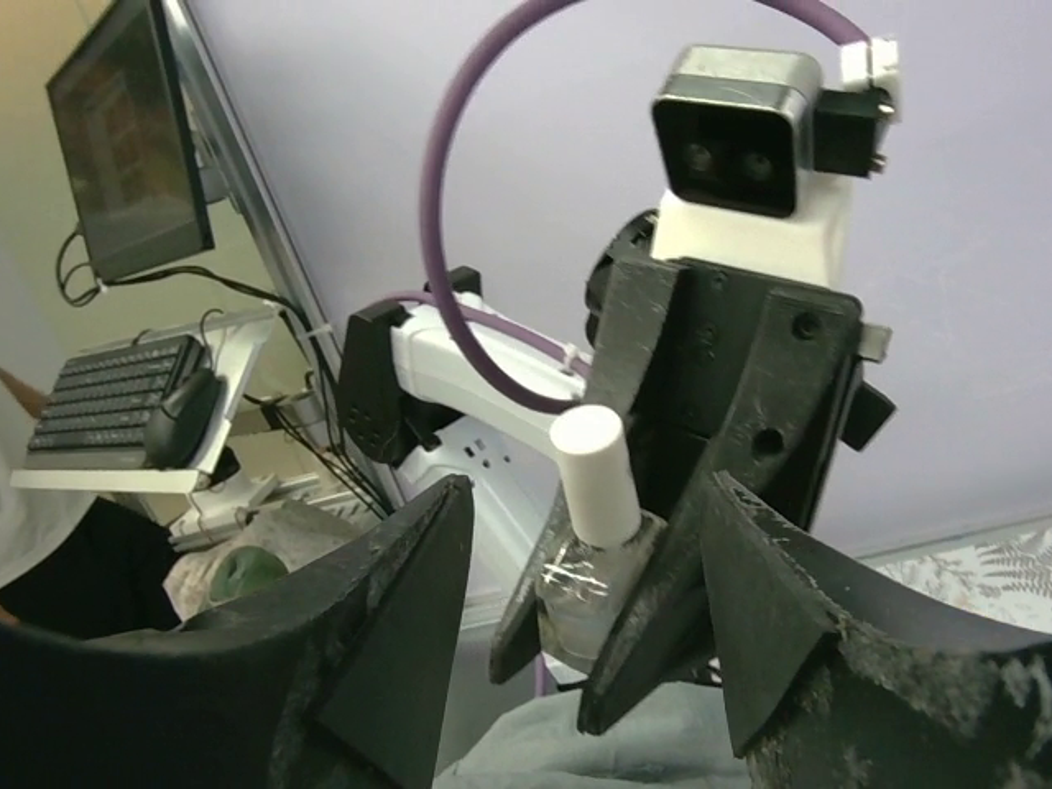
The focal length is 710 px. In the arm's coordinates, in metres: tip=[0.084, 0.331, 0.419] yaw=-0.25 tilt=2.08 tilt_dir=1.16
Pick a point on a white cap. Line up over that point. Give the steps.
White cap: at (587, 444)
Spot straight below the gripper: (583, 489)
Error right in the picture ≈ 0.004 m
Error up in the picture ≈ 0.003 m
Picture right, in the arm's axes = (cos(yaw), sin(yaw)) = (cos(-0.25), sin(-0.25)) = (0.969, -0.247)
Picture up, in the arm's axes = (-sin(yaw), cos(yaw)) = (0.247, 0.969)
Move = error right × picture right + error up × picture up = 0.004 × (0.969, -0.247) + 0.003 × (0.247, 0.969) = (0.005, 0.002) m
New position = tip + move = (0.084, 0.331) + (0.005, 0.002) = (0.089, 0.333) m
Length of the move = √(0.005² + 0.002²) = 0.005 m
Lined up before moving (within 0.02 m)? 0.005 < 0.02, so yes
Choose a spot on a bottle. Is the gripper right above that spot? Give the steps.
Bottle: at (592, 571)
Spot straight below the gripper: (583, 489)
Error right in the picture ≈ -0.005 m
Error up in the picture ≈ 0.009 m, ignoring height (the point only appears below the landing spot because of the viewpoint)
Picture right, in the arm's axes = (cos(yaw), sin(yaw)) = (cos(-0.25), sin(-0.25)) = (0.969, -0.247)
Picture up, in the arm's axes = (-sin(yaw), cos(yaw)) = (0.247, 0.969)
Move = error right × picture right + error up × picture up = -0.005 × (0.969, -0.247) + 0.009 × (0.247, 0.969) = (-0.003, 0.010) m
New position = tip + move = (0.084, 0.331) + (-0.003, 0.010) = (0.081, 0.341) m
Length of the move = √((-0.003)² + 0.010²) = 0.010 m
Lined up (within 0.02 m)? 0.010 < 0.02, so yes
